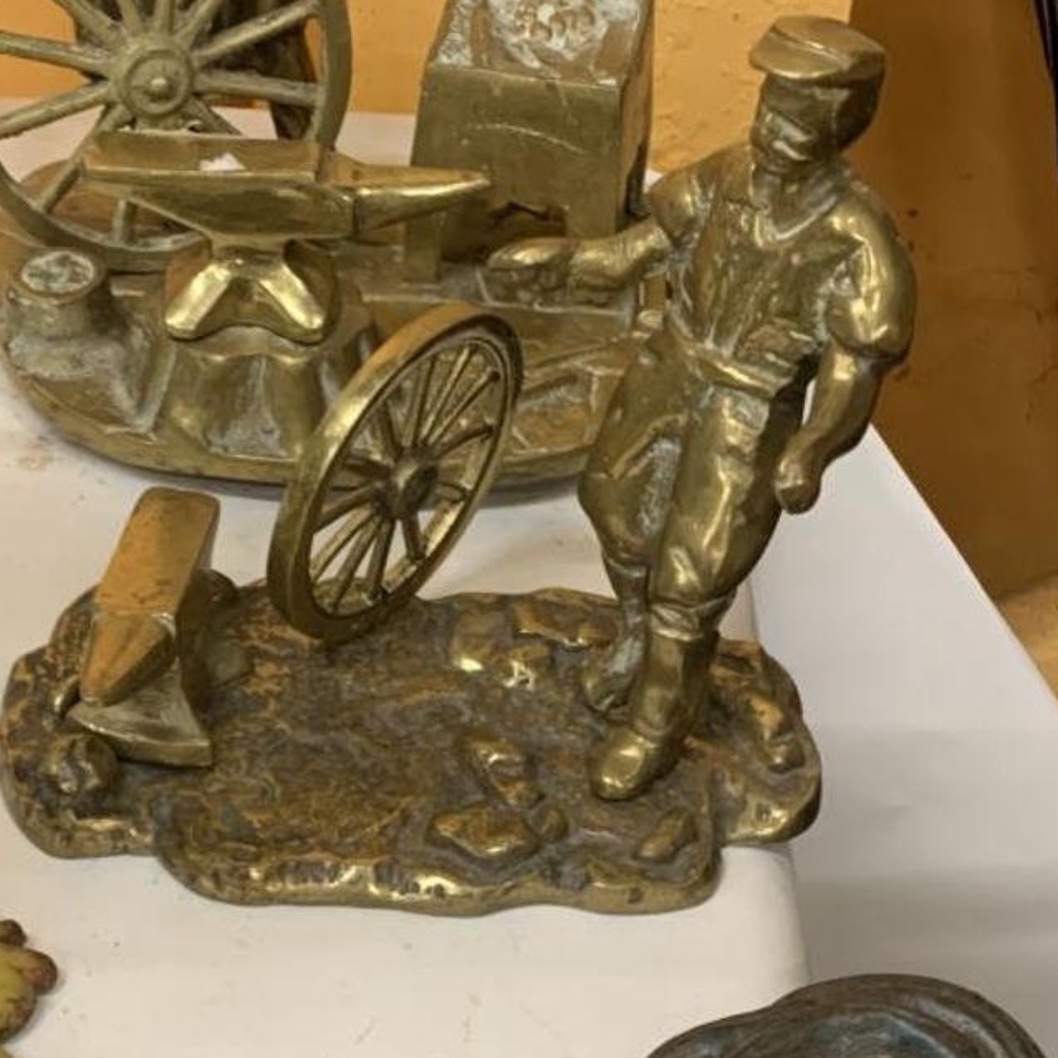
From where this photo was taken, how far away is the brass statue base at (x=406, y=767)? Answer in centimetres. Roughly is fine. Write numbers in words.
seventy centimetres
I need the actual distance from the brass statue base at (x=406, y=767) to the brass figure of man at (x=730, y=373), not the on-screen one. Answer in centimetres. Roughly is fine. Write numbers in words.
eleven centimetres
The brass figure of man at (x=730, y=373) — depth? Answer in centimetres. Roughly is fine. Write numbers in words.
sixty-five centimetres
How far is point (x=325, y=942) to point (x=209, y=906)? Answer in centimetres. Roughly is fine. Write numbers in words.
three centimetres
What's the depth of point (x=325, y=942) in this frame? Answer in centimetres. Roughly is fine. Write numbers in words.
sixty-eight centimetres
